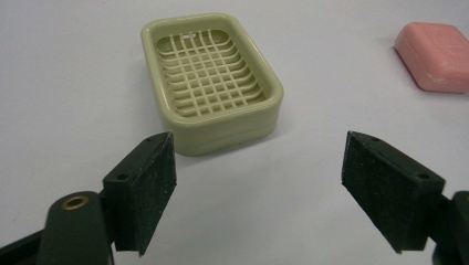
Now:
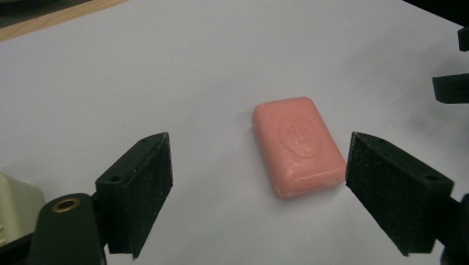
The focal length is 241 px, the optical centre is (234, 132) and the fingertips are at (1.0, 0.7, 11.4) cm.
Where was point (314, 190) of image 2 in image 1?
[460, 83]
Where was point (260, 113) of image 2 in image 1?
[413, 27]
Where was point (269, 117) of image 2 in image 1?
[422, 30]
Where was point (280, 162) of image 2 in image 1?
[434, 57]
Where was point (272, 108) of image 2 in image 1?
[424, 25]
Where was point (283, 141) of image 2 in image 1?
[437, 44]
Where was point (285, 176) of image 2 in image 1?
[440, 65]
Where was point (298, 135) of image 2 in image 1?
[449, 43]
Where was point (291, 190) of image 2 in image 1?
[443, 76]
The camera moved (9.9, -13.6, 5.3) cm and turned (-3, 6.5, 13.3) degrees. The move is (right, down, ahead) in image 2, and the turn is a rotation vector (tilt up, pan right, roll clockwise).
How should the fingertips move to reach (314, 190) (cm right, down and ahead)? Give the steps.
In image 1: (460, 83)
Lens distortion: small
Corrected for the turn = (460, 83) rotated by (3, -6.5, -13.3) degrees = (400, 31)
Parallax in y = 31 - 190 = -159 px
Pixels from centre = 31 - 132 = -101 px
Depth = (focal length * move down - pixels from centre * move ahead) / parallax = (241 * (-13.6) - (-101) * 5.3) / (-159) = (-3277.6 - (-535.3)) / (-159) = -2742.3 / (-159) = 17.2 cm
Right of the camera = (x - centre x) * depth / focal length = (314 - 234) * 17.2 / 241 = 5.7 cm
Down from the camera = (y - centre y) * depth / focal length = (190 - 132) * 17.2 / 241 = 4.1 cm
From the fingertips = (right, down, depth) - fingertips = (5.7, 4.1, 17.2) - (1.0, 0.7, 11.4) = (4.7, 3.4, 5.8) cm
Is that point where the fingertips would close? no
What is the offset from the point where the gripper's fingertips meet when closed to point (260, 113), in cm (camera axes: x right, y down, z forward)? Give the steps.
In image 1: (413, 27)
Lens distortion: small
Corrected for the turn = (413, 27) rotated by (3, -6.5, -13.3) degrees = (350, -15)
Parallax in y = -15 - 113 = -128 px
Pixels from centre = -15 - 132 = -147 px
Depth = (focal length * move down - pixels from centre * move ahead) / parallax = (241 * (-13.6) - (-147) * 5.3) / (-128) = (-3277.6 - (-779.1)) / (-128) = -2498.5 / (-128) = 19.5 cm
Right of the camera = (x - centre x) * depth / focal length = (260 - 234) * 19.5 / 241 = 2.1 cm
Down from the camera = (y - centre y) * depth / focal length = (113 - 132) * 19.5 / 241 = -1.5 cm
From the fingertips = (right, down, depth) - fingertips = (2.1, -1.5, 19.5) - (1.0, 0.7, 11.4) = (1.1, -2.2, 8.1) cm
Is that point where the fingertips would close? no
